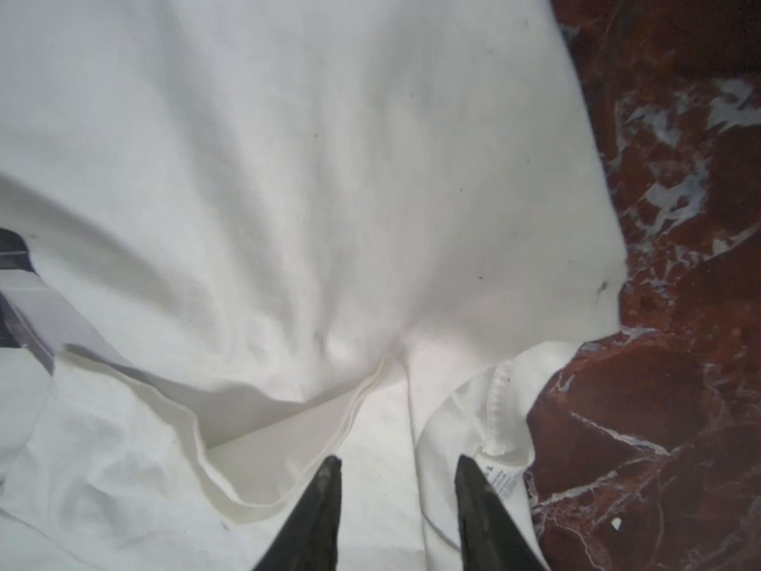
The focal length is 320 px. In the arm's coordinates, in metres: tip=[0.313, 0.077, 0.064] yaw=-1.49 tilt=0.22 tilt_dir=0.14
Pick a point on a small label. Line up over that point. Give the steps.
Small label: pixel (502, 474)
Going straight down, the gripper lands at: (392, 382)
Offset right in the picture: about 0.049 m
Offset up in the picture: about -0.039 m
Picture right, in the arm's axes = (cos(yaw), sin(yaw)) = (cos(-1.49), sin(-1.49)) = (0.081, -0.997)
Picture up, in the arm's axes = (-sin(yaw), cos(yaw)) = (0.997, 0.081)
Move = offset right * picture right + offset up * picture up = 0.049 * (0.081, -0.997) + (-0.039) * (0.997, 0.081) = (-0.035, -0.052) m
New position = tip + move = (0.313, 0.077) + (-0.035, -0.052) = (0.278, 0.025) m
Distance to move = sqrt((-0.035)^2 + (-0.052)^2) = 0.063 m
Lined up before the move (within 0.02 m)? 0.063 >= 0.02, so no
